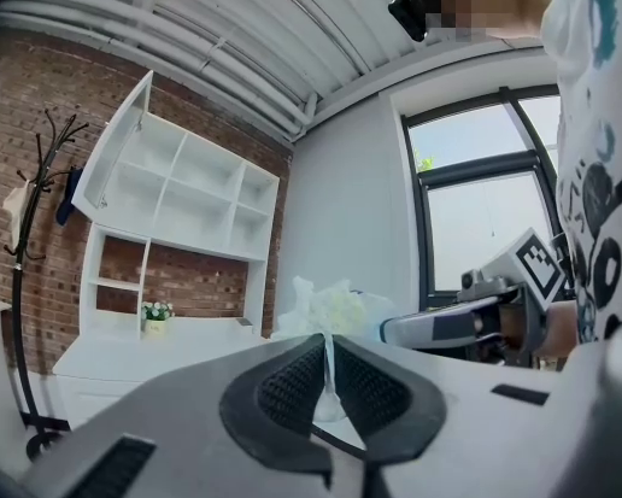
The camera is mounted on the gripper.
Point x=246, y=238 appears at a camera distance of 1398 millimeters.
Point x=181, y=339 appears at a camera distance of 834 millimeters.
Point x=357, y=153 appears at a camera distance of 1293 millimeters.
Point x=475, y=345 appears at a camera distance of 100 millimeters.
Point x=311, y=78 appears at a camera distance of 1357 millimeters.
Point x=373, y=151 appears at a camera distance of 1201 millimeters.
